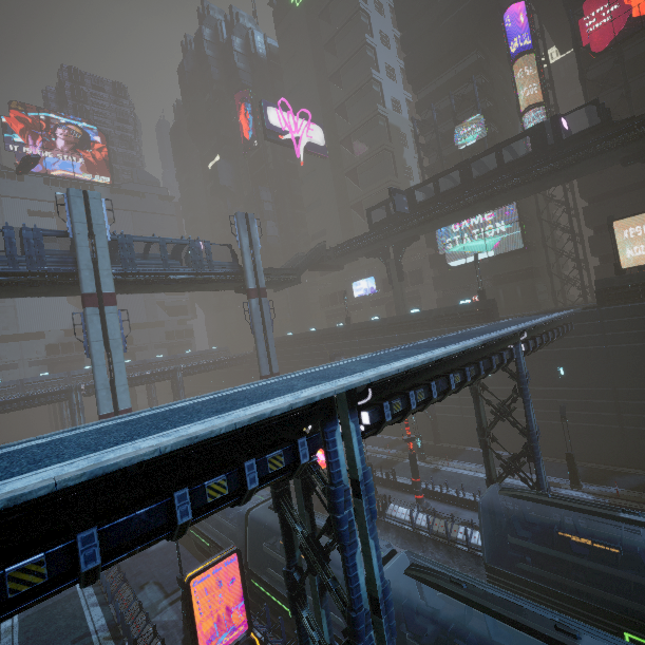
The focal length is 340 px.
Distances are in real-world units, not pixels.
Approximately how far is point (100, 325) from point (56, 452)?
74.8ft

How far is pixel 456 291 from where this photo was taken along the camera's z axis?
45.4 m

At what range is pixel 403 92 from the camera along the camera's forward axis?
2429 inches

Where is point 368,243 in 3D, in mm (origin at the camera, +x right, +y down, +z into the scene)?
(5669, -9683, 41326)

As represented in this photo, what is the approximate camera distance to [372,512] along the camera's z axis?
28.8 feet

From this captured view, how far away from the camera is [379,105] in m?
55.5

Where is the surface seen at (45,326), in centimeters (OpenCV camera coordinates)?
(-6202, 92, 7507)

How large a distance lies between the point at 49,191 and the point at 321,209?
65.9 m

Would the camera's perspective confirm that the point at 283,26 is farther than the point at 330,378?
Yes

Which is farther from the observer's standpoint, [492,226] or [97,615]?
[492,226]

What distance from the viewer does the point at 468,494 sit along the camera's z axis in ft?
82.0

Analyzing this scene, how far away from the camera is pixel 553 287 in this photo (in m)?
36.9

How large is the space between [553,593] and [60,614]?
2544 cm

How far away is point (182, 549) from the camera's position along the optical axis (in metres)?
23.7

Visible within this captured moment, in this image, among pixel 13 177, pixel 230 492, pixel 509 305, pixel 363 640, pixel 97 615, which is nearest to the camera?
pixel 230 492

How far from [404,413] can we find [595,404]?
2419 cm

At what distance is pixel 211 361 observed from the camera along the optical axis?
58.2 metres

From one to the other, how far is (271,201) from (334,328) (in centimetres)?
4295

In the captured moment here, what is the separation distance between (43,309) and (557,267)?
9695 cm

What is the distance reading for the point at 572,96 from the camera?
222ft

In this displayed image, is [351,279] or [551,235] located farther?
[351,279]

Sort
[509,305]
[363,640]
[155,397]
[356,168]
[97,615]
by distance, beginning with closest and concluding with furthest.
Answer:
[363,640] → [97,615] → [509,305] → [356,168] → [155,397]

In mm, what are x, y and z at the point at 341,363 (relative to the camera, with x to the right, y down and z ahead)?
(757, 1637, 13484)
